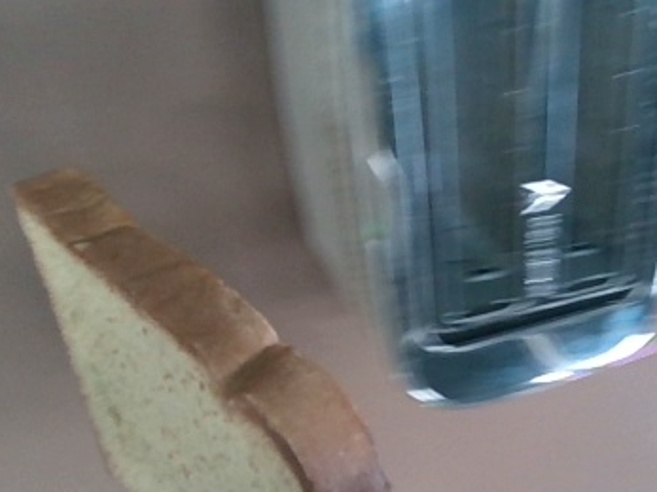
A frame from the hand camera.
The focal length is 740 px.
(1) Please tell me the depth of the toaster at (534, 127) as seen from the camera.
Solution: 0.307 m
(2) From the camera's point of view, is the spot at pixel (139, 352) or the spot at pixel (508, 451) farther away?
Solution: the spot at pixel (508, 451)
(3) distance from camera to the bread at (175, 411)?
Solution: 0.180 m
(4) Which is closer to where the photo was taken from, the spot at pixel (430, 339) or the spot at pixel (656, 434)?
Solution: the spot at pixel (430, 339)
(5) At what distance from the camera does the spot at pixel (567, 226) appear?
Solution: 0.330 m
(6) Depth estimate for the spot at pixel (625, 93), please.
Solution: 0.316 m
(7) Could you tell me how far apart the spot at pixel (625, 93) and the spot at pixel (656, 434) really are?
Solution: 0.468 m
